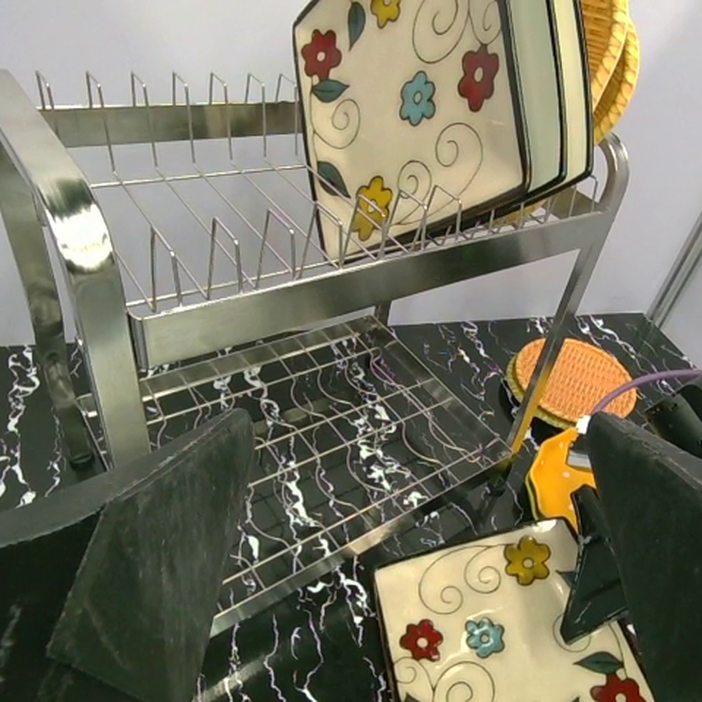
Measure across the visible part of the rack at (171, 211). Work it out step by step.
Actual size ≈ 42.9 cm
Edge pixels: (283, 593), (296, 102)
Size in pixels = √((296 − 283)² + (593 − 102)²) = 491 px
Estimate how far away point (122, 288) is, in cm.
24.1
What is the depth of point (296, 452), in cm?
66.8
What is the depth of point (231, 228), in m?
0.700
